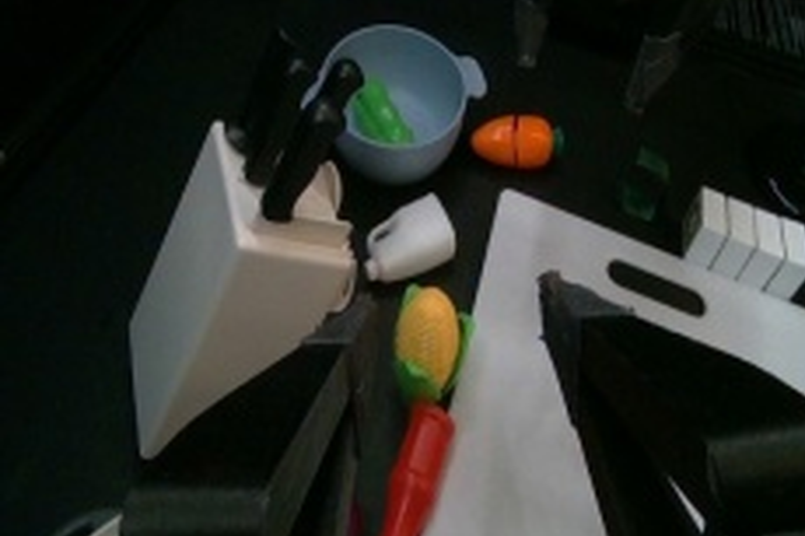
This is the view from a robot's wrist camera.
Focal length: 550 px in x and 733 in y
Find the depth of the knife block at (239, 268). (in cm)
The camera is 25.6 cm from the knife block at (239, 268).
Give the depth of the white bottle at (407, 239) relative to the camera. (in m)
Close to 0.404 m.
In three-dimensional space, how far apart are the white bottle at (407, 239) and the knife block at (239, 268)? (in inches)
~6.4 in
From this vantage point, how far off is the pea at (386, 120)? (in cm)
The pea at (386, 120) sits about 45.7 cm away.
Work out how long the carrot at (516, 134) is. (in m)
Roughly 0.070 m at its longest.
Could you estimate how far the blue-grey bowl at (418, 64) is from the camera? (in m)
Roughly 0.503 m.
